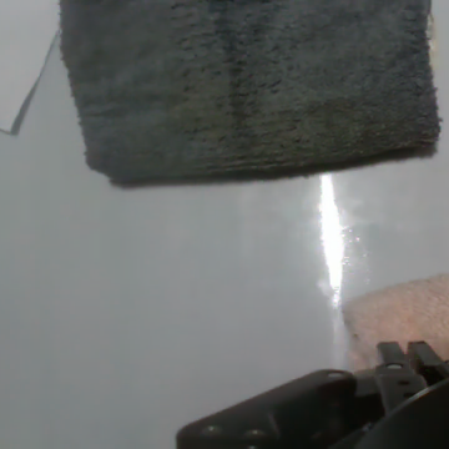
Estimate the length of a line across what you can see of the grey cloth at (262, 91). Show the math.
Real size ≈ 18.6 cm
Edge pixels: (72, 91), (434, 91)
Size in pixels = 434 - 72 = 362 px
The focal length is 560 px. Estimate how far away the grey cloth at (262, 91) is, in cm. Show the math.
Distance from the camera = focal length × real size / size in pixels = 560 × 18.6 / 362 = 28.8 cm
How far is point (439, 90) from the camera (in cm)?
32.8
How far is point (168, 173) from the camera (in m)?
0.31
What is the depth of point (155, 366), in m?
0.32
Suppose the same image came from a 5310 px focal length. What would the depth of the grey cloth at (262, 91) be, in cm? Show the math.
Distance from the camera = focal length × real size / size in pixels = 5310 × 18.6 / 362 = 272.8 cm
